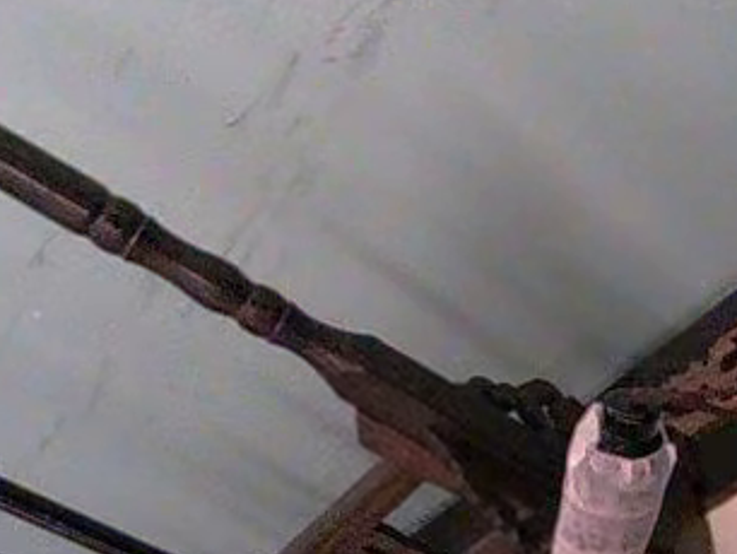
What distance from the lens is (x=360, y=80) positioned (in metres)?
0.326

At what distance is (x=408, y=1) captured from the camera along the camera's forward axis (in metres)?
0.305

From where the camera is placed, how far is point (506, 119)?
327 millimetres

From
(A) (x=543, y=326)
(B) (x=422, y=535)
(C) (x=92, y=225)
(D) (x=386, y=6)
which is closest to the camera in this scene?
(C) (x=92, y=225)

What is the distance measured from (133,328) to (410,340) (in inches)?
4.74

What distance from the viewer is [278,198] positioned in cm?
36.3

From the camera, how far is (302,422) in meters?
0.447

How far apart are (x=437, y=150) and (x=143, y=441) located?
0.747 ft

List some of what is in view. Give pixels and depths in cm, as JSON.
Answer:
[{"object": "brush", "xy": [603, 509], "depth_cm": 13.2}]

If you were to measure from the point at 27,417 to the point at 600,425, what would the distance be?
393 millimetres

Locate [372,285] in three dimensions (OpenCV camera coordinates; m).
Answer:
(0.002, 0.004, 0.384)

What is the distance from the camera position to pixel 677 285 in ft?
1.187

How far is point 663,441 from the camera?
0.433 feet

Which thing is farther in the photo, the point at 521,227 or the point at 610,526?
the point at 521,227

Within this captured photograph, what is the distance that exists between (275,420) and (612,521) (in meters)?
0.328

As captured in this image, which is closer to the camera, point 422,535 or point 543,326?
point 543,326

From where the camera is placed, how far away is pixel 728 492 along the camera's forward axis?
11.48 inches

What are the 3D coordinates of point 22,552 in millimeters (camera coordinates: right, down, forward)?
(-195, 157, 551)
